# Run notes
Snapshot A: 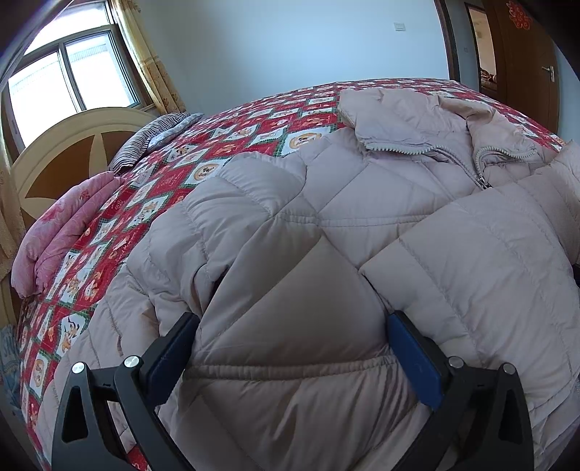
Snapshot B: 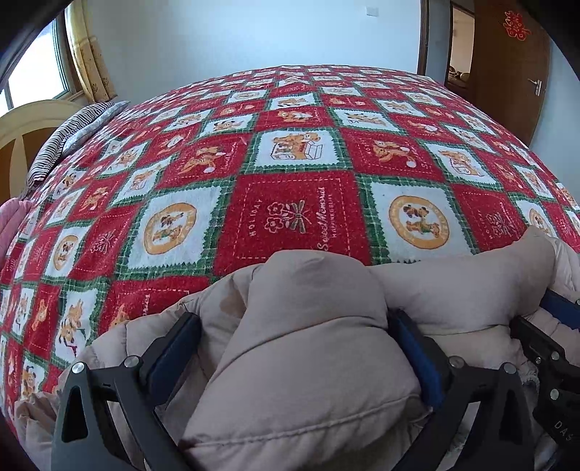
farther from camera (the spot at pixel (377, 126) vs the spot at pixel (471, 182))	The spot at pixel (377, 126)
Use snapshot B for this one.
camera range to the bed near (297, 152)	19 cm
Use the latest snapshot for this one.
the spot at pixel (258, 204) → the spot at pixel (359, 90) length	42 cm
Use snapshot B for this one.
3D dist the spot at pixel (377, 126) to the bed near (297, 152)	13 cm
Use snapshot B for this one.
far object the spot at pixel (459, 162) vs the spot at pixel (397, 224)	The spot at pixel (459, 162)
